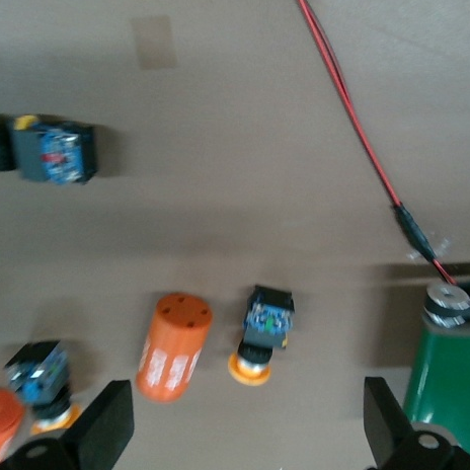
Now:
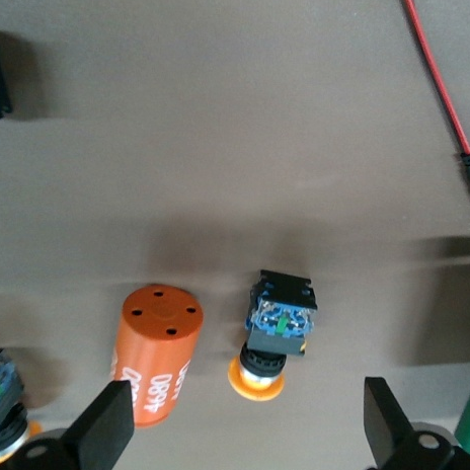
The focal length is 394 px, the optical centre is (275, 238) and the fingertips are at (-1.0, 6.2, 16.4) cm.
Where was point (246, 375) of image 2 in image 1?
[242, 364]
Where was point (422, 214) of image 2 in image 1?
[371, 246]
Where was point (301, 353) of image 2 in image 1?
[283, 348]
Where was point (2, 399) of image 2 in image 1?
[57, 379]
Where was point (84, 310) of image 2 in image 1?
[124, 311]
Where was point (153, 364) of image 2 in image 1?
[176, 347]
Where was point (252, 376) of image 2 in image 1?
[247, 365]
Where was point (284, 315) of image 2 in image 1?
[271, 316]
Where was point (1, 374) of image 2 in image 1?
[56, 360]
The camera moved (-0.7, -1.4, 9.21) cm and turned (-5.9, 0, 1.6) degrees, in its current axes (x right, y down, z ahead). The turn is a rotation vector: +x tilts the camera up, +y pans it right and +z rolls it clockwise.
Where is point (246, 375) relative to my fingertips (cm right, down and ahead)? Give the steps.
Same point in image 1: (242, 364)
Lens distortion: small
Without the rotation = (242, 364) rotated by (5.9, 0, -1.6) degrees = (246, 321)
Shift in y = 321 − 375 = -54 px
Pixels from centre = 321 − 238 = 83 px
Depth = (focal length × move down − pixels from centre × move ahead) ÷ shift = (394 × (-1.4) − 83 × 9.21) ÷ (-54) = (-551.6 − 764.43) ÷ (-54) = -1316.03 ÷ (-54) = 24.4 cm
Right of the camera = (x − centre x) × depth ÷ focal length = (246 − 275) × 24.4 ÷ 394 = -1.8 cm
Down from the camera = (y − centre y) × depth ÷ focal length = (375 − 238) × 24.4 ÷ 394 = 8.5 cm
Offset = (right, down, depth) − fingertips = (-1.8, 8.5, 24.4) − (-1.0, 6.2, 16.4) = (-0.8, 2.3, 8.0) cm
Would closing now pinch that exact spot? no
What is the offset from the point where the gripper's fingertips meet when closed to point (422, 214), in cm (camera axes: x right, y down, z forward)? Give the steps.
Same point in image 1: (371, 246)
Lens distortion: small
Without the rotation = (371, 246) rotated by (5.9, 0, -1.6) degrees = (371, 203)
Shift in x = 371 − 422 = -51 px
Pixels from centre = 371 − 275 = 96 px
Depth = (focal length × move right − pixels from centre × move ahead) ÷ shift = (394 × (-0.7) − 96 × 9.21) ÷ (-51) = (-275.8 − 884.16) ÷ (-51) = -1159.96 ÷ (-51) = 22.7 cm
Right of the camera = (x − centre x) × depth ÷ focal length = (422 − 275) × 22.7 ÷ 394 = 8.5 cm
Down from the camera = (y − centre y) × depth ÷ focal length = (214 − 238) × 22.7 ÷ 394 = -1.4 cm
Offset = (right, down, depth) − fingertips = (8.5, -1.4, 22.7) − (-1.0, 6.2, 16.4) = (9.5, -7.6, 6.3) cm
Would closing now pinch that exact spot? no
